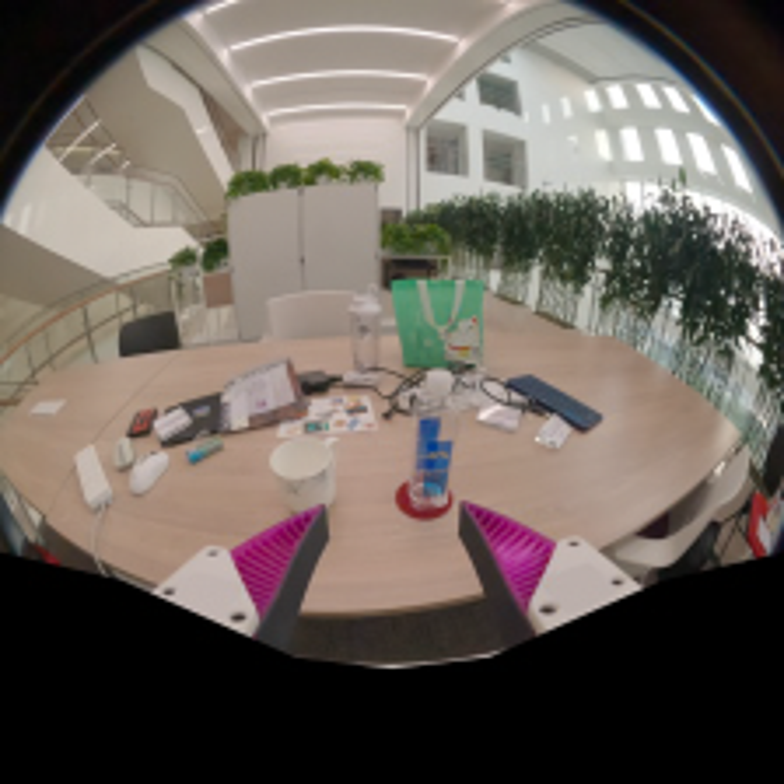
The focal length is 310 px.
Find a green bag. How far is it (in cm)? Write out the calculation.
Position in the image: (439, 323)
Edges: (397, 323), (481, 323)
Size in pixels = 481 − 397 = 84 px
Real size ≈ 23.8 cm
Depth = focal length × real size / size in pixels = 310 × 23.8 / 84 = 87.8 cm
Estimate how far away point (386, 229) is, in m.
2.76
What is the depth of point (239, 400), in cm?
67.8
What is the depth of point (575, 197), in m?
2.08
